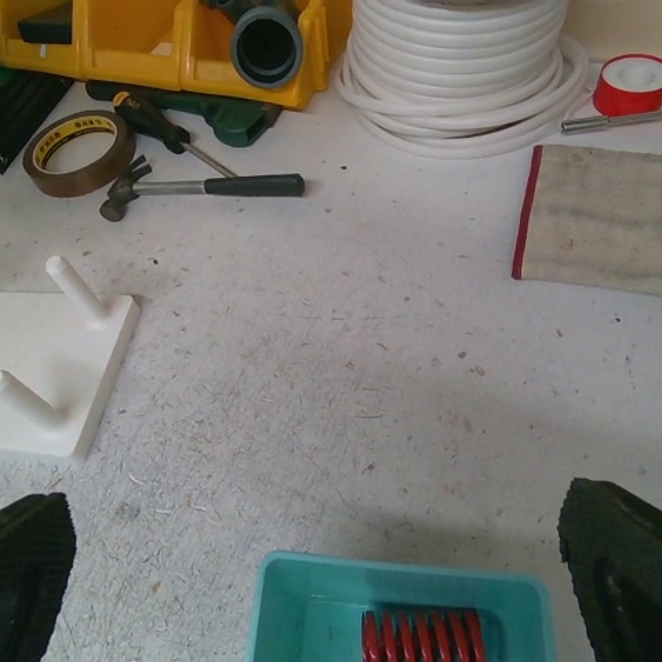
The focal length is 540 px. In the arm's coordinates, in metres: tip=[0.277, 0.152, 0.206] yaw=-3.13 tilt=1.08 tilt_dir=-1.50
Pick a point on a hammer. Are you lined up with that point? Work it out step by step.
Hammer: pixel (128, 186)
Going straight down, the gripper lands at: (358, 625)
Error right in the image ≈ -0.173 m
Error up in the image ≈ 0.323 m
Image right, in the arm's axes = (cos(yaw), sin(yaw)) = (cos(-3.13), sin(-3.13)) = (-1.000, -0.012)
Image up, in the arm's axes = (-sin(yaw), cos(yaw)) = (0.012, -1.000)
Move = error right × image right + error up × image up = -0.173 × (-1.000, -0.012) + 0.323 × (0.012, -1.000) = (0.177, -0.321) m
Goal = tip + move = (0.277, 0.152) + (0.177, -0.321) = (0.454, -0.169) m
Distance to move = √(0.177² + (-0.321)²) = 0.367 m
Lined up (within 0.02 m)? 0.367 ≥ 0.02, so no
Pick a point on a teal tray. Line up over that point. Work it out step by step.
Teal tray: pixel (312, 599)
Going straight down, the gripper lands at: (358, 625)
Error right in the image ≈ -0.023 m
Error up in the image ≈ 0.013 m
Image right, in the arm's axes = (cos(yaw), sin(yaw)) = (cos(-3.13), sin(-3.13)) = (-1.000, -0.012)
Image up, in the arm's axes = (-sin(yaw), cos(yaw)) = (0.012, -1.000)
Move = error right × image right + error up × image up = -0.023 × (-1.000, -0.012) + 0.013 × (0.012, -1.000) = (0.023, -0.013) m
Goal = tip + move = (0.277, 0.152) + (0.023, -0.013) = (0.300, 0.139) m
Distance to move = √(0.023² + (-0.013)²) = 0.026 m
Lined up to begin with (within 0.02 m)? 0.026 ≥ 0.02, so no
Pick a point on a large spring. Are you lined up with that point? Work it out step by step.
Large spring: pixel (437, 635)
Going straight down, the gripper lands at: (358, 625)
Error right in the image ≈ 0.033 m
Error up in the image ≈ -0.004 m
Image right, in the arm's axes = (cos(yaw), sin(yaw)) = (cos(-3.13), sin(-3.13)) = (-1.000, -0.012)
Image up, in the arm's axes = (-sin(yaw), cos(yaw)) = (0.012, -1.000)
Move = error right × image right + error up × image up = 0.033 × (-1.000, -0.012) + (-0.004) × (0.012, -1.000) = (-0.033, 0.004) m
Goal = tip + move = (0.277, 0.152) + (-0.033, 0.004) = (0.244, 0.156) m
Distance to move = √((-0.033)² + 0.004²) = 0.033 m
Lined up (within 0.02 m)? 0.033 ≥ 0.02, so no
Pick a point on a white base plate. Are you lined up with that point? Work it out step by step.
White base plate: pixel (33, 337)
Going straight down, the gripper lands at: (358, 625)
Error right in the image ≈ -0.224 m
Error up in the image ≈ 0.186 m
Image right, in the arm's axes = (cos(yaw), sin(yaw)) = (cos(-3.13), sin(-3.13)) = (-1.000, -0.012)
Image up, in the arm's axes = (-sin(yaw), cos(yaw)) = (0.012, -1.000)
Move = error right × image right + error up × image up = -0.224 × (-1.000, -0.012) + 0.186 × (0.012, -1.000) = (0.226, -0.183) m
Goal = tip + move = (0.277, 0.152) + (0.226, -0.183) = (0.503, -0.031) m
Distance to move = √(0.226² + (-0.183)²) = 0.291 m
Lined up (within 0.02 m)? 0.291 ≥ 0.02, so no
